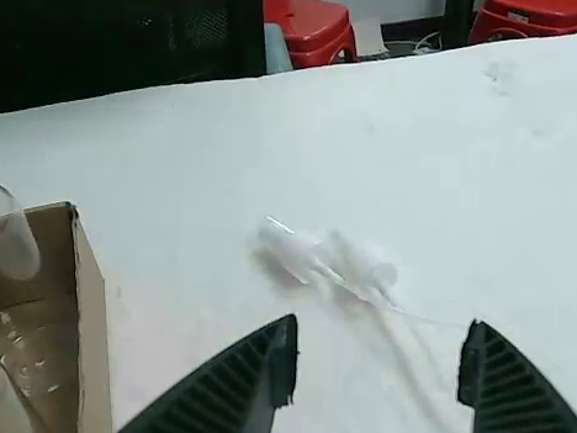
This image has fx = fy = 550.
From the lens, the spot at pixel (538, 61) is about 44.4 cm away.
Comparing how far the spot at pixel (88, 289) and the spot at pixel (424, 0) are from the camera, the nearer is the spot at pixel (88, 289).
In this image, the depth of the spot at pixel (128, 48) is roughly 58.5 cm.
Relative to the camera, the spot at pixel (120, 342) sits at a depth of 26.2 cm.
The spot at pixel (88, 135) has a depth from the camera of 40.9 cm.
The straight-line distance between the spot at pixel (573, 190) and the spot at pixel (88, 289) is 27.1 cm.
From where the picture was taken, the spot at pixel (573, 190) is about 32.2 cm away.
The estimated distance from the spot at pixel (120, 342) to the spot at pixel (128, 48) is 40.3 cm.
